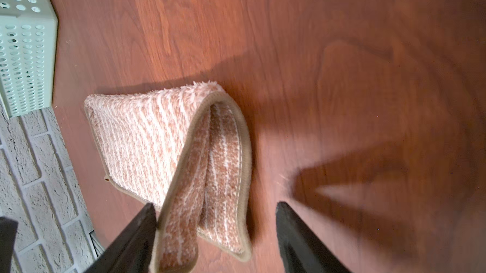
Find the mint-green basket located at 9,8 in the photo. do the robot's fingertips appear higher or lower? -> lower
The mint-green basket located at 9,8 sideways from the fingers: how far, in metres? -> left: 0.284 m
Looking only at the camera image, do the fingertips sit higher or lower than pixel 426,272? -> higher
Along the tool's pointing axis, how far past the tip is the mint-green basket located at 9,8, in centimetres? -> 21.3 cm
